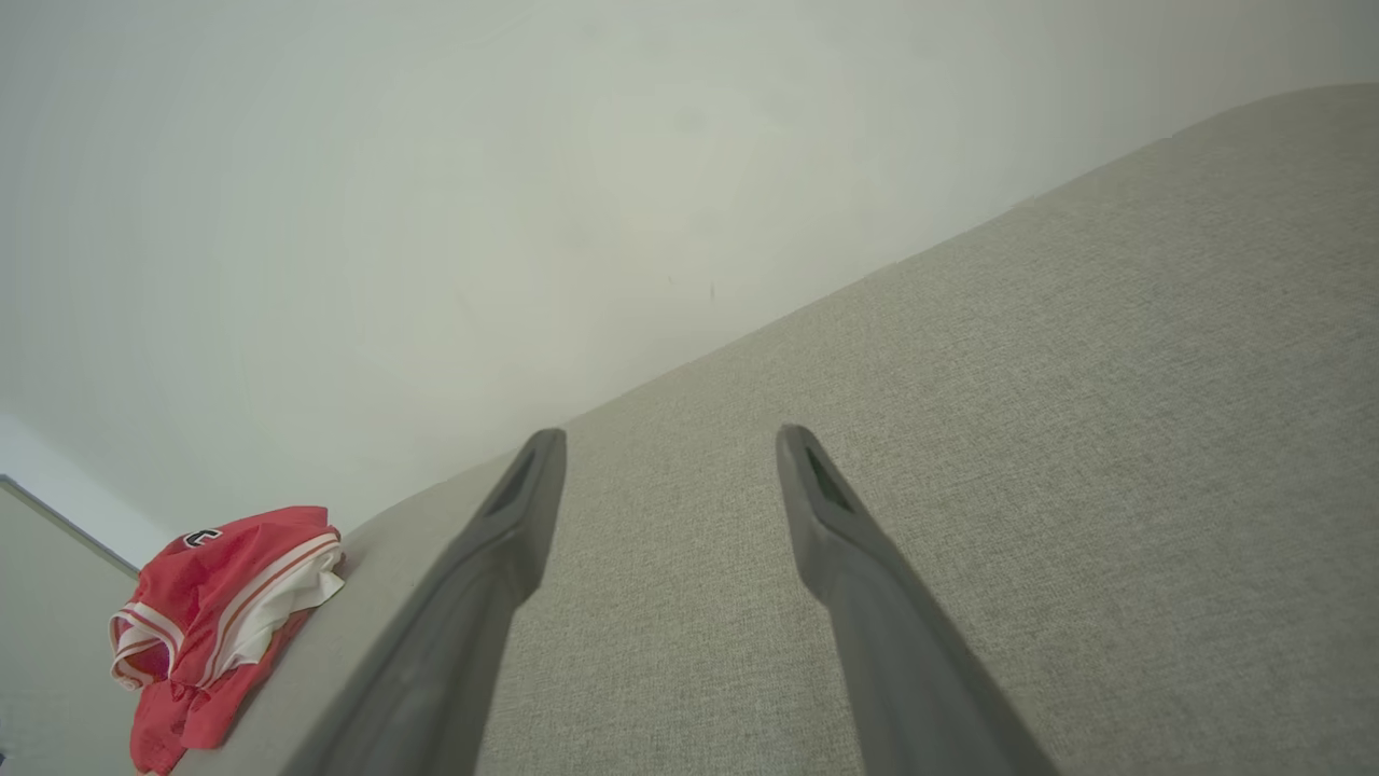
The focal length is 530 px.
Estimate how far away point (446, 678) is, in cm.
6.3
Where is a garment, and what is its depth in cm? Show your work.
Pixel: (216, 615)
Edge pixels: (141, 572), (270, 671)
Size in pixels = sqrt((270 - 141)**2 + (671 - 572)**2) = 163 px
Physical size ~ 13.5 cm
Depth = focal length * physical size / size in pixels = 530 * 13.5 / 163 = 43.9 cm
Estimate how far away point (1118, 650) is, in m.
0.152
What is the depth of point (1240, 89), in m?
0.454
